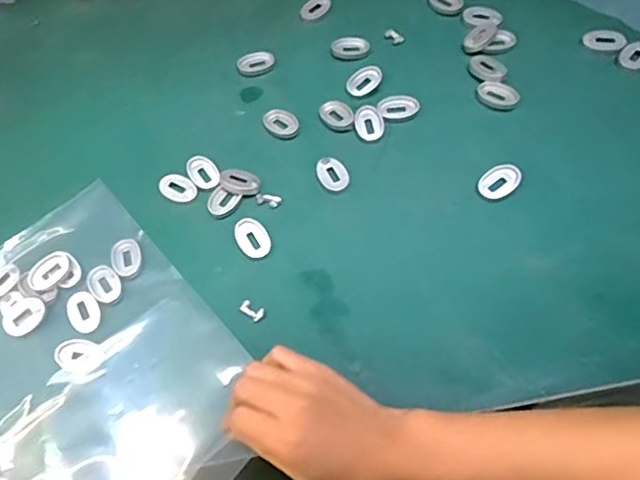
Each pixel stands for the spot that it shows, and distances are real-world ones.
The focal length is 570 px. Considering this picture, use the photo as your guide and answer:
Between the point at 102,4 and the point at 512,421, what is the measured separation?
622mm

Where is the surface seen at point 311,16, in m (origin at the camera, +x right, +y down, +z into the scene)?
(-0.012, -0.250, 0.637)

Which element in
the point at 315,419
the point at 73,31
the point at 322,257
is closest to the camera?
the point at 315,419

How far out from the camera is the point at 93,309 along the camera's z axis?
46.2cm

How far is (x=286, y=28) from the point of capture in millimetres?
628

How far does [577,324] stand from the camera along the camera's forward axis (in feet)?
1.520

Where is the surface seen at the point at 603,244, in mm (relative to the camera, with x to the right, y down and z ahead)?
(227, 4, 492)

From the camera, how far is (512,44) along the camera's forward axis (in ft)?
1.979

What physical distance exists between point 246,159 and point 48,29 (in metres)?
0.324

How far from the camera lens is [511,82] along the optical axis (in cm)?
57.3

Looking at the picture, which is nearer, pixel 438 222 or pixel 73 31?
pixel 438 222

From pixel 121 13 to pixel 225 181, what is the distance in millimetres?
291

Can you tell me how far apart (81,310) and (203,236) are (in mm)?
121

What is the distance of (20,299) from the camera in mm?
466

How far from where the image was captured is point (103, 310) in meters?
0.463

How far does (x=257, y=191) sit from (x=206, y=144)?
0.263 feet

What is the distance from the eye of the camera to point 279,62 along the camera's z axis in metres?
0.601

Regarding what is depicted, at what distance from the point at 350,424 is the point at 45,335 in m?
0.273

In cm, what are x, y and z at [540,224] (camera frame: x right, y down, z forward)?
(18.2, -1.3, 50.4)

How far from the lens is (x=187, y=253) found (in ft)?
1.589

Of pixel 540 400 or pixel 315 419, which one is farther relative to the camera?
pixel 540 400

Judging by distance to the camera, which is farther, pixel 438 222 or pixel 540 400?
pixel 438 222

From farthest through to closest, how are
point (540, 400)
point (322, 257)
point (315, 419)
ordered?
1. point (322, 257)
2. point (540, 400)
3. point (315, 419)
